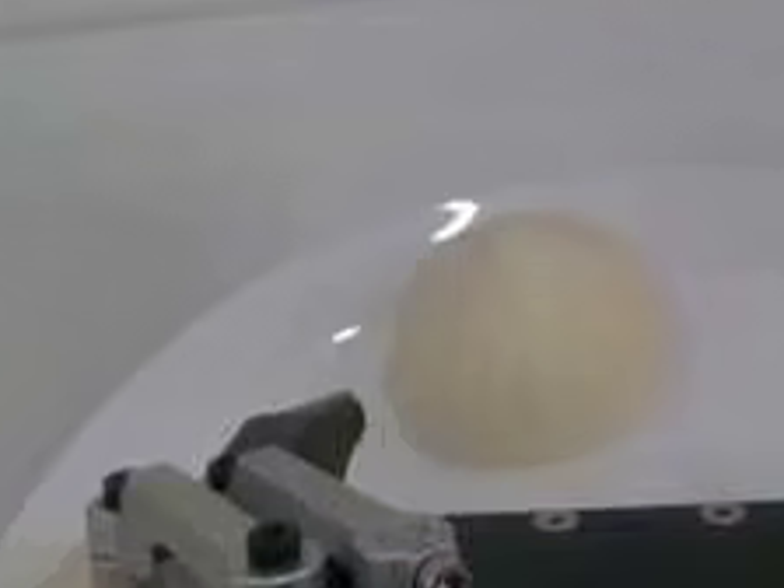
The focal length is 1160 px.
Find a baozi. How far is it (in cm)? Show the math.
Location: (533, 334)
Opposite edges: (393, 339), (677, 339)
Apparent span = 677 - 393 = 284 px
True span ≈ 8.7 cm
Distance from the camera = focal length × true span / apparent span = 1160 × 8.7 / 284 = 35.5 cm
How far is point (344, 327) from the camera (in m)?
0.374
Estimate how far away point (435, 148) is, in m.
0.480
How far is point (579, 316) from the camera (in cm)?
34.7
